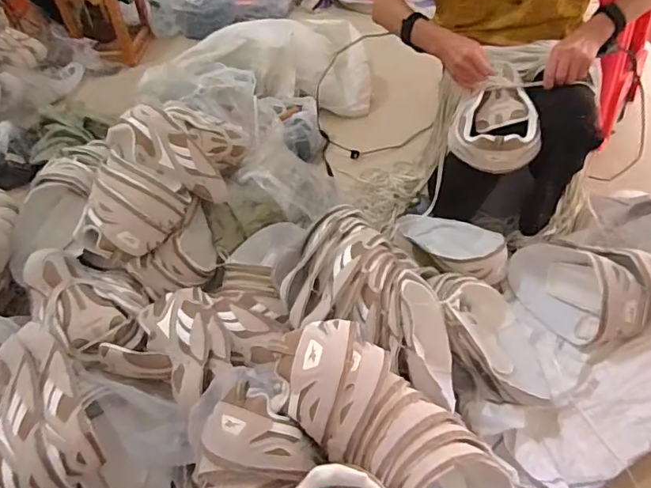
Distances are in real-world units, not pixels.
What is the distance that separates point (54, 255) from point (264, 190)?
475 mm

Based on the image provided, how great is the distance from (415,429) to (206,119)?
0.869 m

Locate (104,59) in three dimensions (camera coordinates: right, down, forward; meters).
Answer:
(-0.930, -0.774, 2.117)

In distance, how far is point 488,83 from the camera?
0.996 m

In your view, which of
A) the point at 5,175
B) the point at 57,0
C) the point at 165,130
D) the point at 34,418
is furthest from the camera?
the point at 57,0

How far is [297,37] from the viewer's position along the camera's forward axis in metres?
1.571

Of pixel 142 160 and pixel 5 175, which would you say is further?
pixel 5 175

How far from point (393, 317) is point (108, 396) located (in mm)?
500

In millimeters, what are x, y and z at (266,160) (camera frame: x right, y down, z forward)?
(-147, -210, 1268)

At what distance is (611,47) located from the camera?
982 mm

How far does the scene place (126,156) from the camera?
1026 mm

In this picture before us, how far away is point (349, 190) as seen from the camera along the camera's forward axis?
1.428 metres

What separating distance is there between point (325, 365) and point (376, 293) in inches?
9.98

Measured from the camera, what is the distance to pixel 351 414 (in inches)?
23.76

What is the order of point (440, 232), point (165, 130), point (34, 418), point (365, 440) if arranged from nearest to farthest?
point (365, 440) < point (34, 418) < point (165, 130) < point (440, 232)

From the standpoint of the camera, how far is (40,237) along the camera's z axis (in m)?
1.104

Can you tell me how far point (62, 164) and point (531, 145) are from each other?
94.1 centimetres

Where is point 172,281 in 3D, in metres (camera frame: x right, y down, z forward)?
(-0.306, 0.074, 1.005)

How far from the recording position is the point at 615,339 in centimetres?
90.7

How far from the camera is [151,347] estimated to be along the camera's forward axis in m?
0.896

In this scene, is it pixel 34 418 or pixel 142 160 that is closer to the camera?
pixel 34 418

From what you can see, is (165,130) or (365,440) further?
(165,130)

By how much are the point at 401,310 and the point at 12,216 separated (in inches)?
32.79
